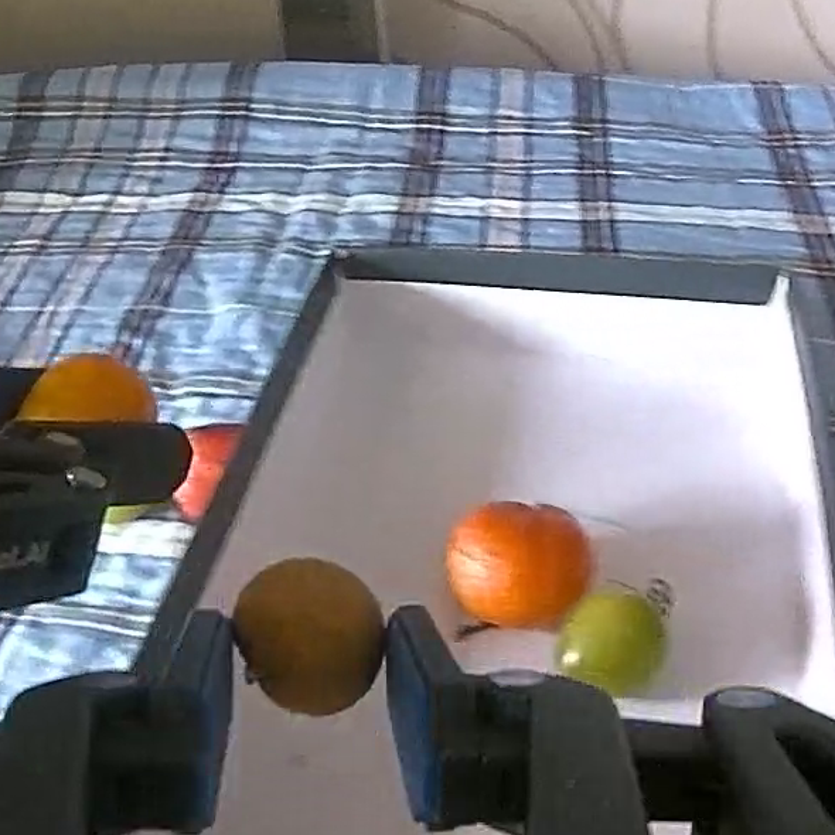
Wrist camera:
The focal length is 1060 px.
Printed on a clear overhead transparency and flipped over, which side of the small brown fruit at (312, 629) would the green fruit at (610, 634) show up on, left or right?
left
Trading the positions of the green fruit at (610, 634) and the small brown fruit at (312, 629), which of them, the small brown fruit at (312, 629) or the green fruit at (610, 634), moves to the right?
the small brown fruit
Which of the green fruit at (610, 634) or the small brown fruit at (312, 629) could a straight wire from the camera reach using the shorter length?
the small brown fruit
